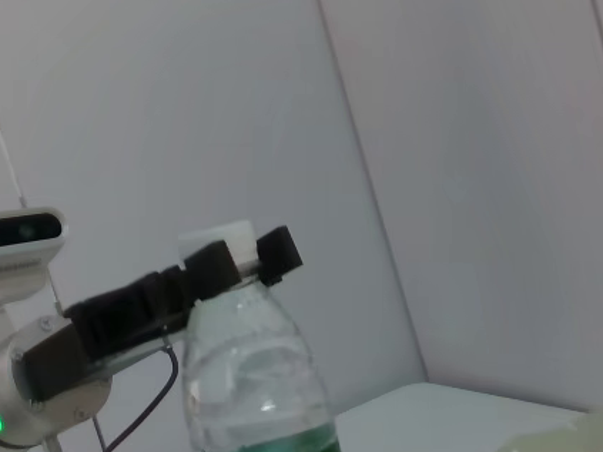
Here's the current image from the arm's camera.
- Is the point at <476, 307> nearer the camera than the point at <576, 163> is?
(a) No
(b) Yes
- a
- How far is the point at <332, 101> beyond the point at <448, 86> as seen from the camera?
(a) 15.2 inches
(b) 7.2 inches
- b
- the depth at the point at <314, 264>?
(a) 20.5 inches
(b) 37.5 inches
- b
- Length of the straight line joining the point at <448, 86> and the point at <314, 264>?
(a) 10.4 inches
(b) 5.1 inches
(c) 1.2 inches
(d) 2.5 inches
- a
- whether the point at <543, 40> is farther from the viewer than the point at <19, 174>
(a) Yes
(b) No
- b
